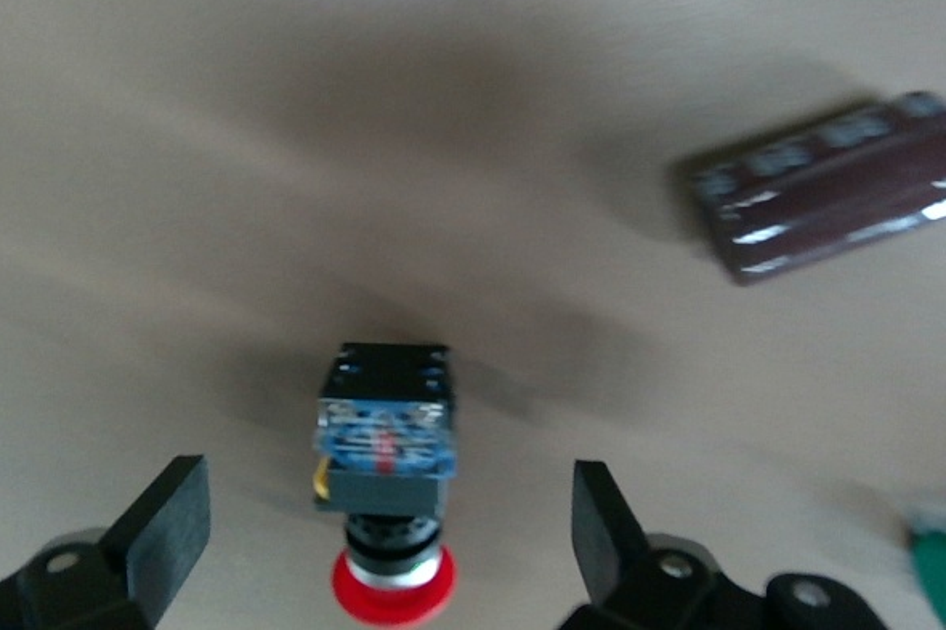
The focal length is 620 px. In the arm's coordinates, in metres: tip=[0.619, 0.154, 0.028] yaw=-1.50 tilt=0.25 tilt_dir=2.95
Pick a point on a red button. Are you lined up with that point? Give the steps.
Red button: at (385, 478)
Spot straight below the gripper: (397, 465)
Offset right in the image ≈ -0.003 m
Offset up in the image ≈ -0.005 m
Image right, in the arm's axes = (cos(yaw), sin(yaw)) = (cos(-1.50), sin(-1.50)) = (0.071, -0.997)
Image up, in the arm's axes = (-sin(yaw), cos(yaw)) = (0.997, 0.071)
Move = offset right × image right + offset up × image up = -0.003 × (0.071, -0.997) + (-0.005) × (0.997, 0.071) = (-0.005, 0.003) m
New position = tip + move = (0.619, 0.154) + (-0.005, 0.003) = (0.614, 0.157) m
Length of the move = √((-0.005)² + 0.003²) = 0.006 m
Lined up (within 0.02 m)? 0.006 < 0.02, so yes
